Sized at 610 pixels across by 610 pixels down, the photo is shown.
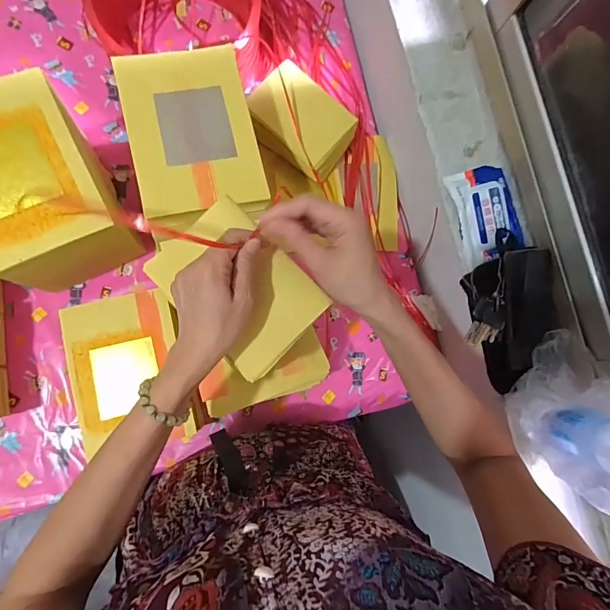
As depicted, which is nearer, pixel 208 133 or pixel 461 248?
pixel 208 133

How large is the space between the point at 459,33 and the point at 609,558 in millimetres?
845

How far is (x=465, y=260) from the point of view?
585mm

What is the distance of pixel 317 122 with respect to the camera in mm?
638

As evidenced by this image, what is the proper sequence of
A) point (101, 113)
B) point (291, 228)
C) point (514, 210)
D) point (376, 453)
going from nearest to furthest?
point (291, 228) → point (514, 210) → point (101, 113) → point (376, 453)

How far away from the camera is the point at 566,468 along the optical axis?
47.0 centimetres

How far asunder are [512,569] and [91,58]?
929mm

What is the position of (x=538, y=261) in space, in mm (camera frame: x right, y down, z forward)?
(353, -65, 566)

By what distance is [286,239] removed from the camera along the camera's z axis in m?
0.315

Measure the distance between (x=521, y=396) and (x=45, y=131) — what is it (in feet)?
2.454

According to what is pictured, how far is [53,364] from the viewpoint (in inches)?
24.25

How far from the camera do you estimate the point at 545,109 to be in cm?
52.2

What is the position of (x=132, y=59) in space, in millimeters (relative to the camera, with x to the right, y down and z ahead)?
(-228, -325, 498)

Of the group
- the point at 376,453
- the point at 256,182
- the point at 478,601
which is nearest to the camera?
the point at 478,601

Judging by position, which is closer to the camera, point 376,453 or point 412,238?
point 412,238

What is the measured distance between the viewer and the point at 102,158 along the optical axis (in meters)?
0.663

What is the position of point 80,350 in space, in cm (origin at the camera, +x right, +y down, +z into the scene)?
(-33.8, 6.8, 56.6)

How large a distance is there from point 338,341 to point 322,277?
1.195 ft

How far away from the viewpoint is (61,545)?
0.287 m

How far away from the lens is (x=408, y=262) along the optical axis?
2.312 feet

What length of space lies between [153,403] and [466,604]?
26.1 centimetres

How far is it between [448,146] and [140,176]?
473mm

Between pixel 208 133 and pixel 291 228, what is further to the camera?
pixel 208 133
